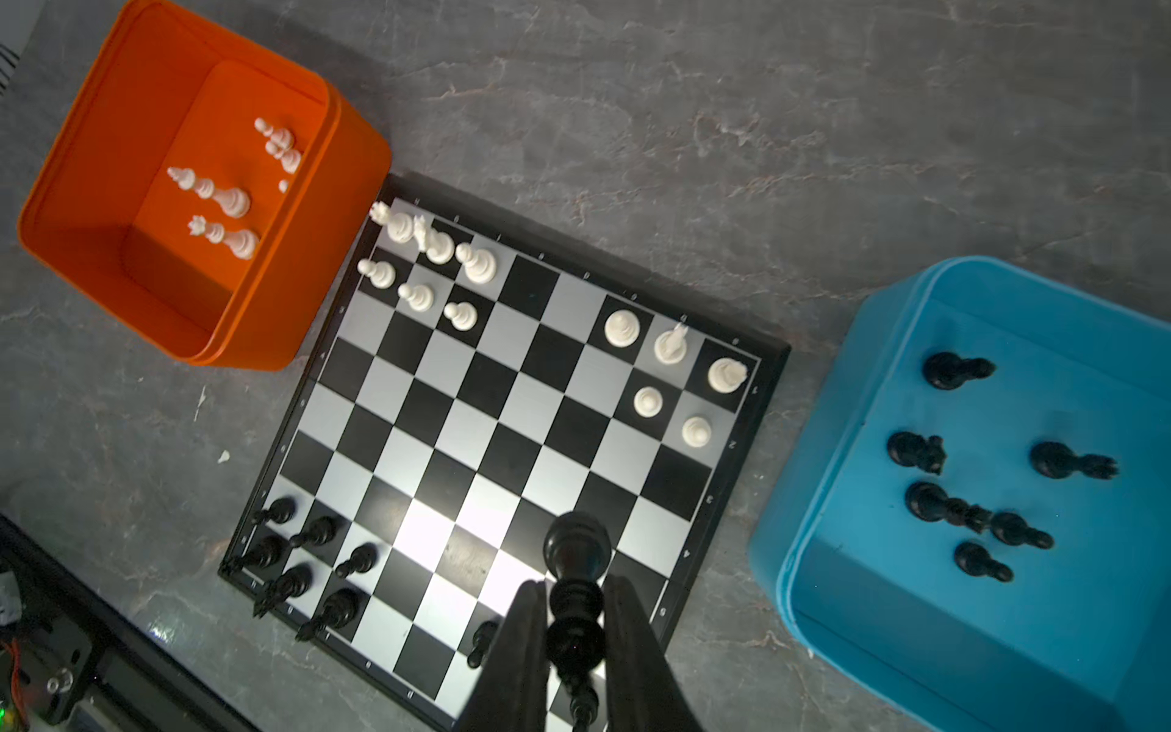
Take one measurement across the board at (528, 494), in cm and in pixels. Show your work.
Physical span ≈ 27.6 cm
Endpoints: (294, 397), (699, 566)
Span in the image = sqrt((699 - 294)^2 + (566 - 397)^2) = 439 px
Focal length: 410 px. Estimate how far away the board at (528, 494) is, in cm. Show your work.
Depth = focal length * physical span / span in the image = 410 * 27.6 / 439 = 25.8 cm
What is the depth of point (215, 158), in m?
0.321
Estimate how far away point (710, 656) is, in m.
0.240
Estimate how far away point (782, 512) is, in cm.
21.5
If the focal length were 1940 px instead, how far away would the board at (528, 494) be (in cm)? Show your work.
Depth = focal length * physical span / span in the image = 1940 * 27.6 / 439 = 122.0 cm
